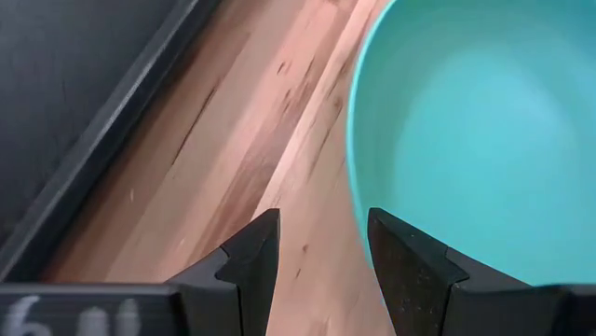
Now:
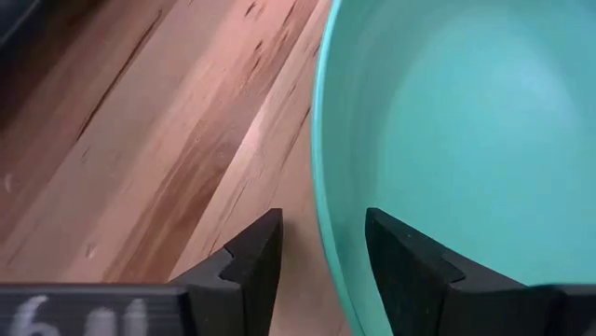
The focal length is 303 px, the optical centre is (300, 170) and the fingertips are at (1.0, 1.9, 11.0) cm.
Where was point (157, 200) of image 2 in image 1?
[221, 208]
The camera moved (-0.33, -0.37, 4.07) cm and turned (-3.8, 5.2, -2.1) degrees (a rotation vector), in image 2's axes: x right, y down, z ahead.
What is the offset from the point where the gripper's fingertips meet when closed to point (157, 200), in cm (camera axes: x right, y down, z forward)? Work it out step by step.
Same point in image 1: (221, 208)
Lens distortion: small
With the camera's turn undone = (221, 208) rotated by (3.8, -5.2, 2.1) degrees = (190, 185)
Shift in x = 190 − 157 = 33 px
Pixels from centre = 190 − 300 = -110 px
Depth = (focal length × move right − pixels from centre × move ahead) ÷ shift = (303 × (-0.33) − (-110) × 4.07) ÷ 33 = (-99.99 − (-447.7)) ÷ 33 = 347.71 ÷ 33 = 10.5 cm
Right of the camera = (x − centre x) × depth ÷ focal length = (157 − 300) × 10.5 ÷ 303 = -5.0 cm
Down from the camera = (y − centre y) × depth ÷ focal length = (200 − 170) × 10.5 ÷ 303 = 1.0 cm
From the fingertips = (right, down, depth) − fingertips = (-5.0, 1.0, 10.5) − (1.0, 1.9, 11.0) = (-6.0, -0.9, -0.5) cm
Is that point where the fingertips would close? no
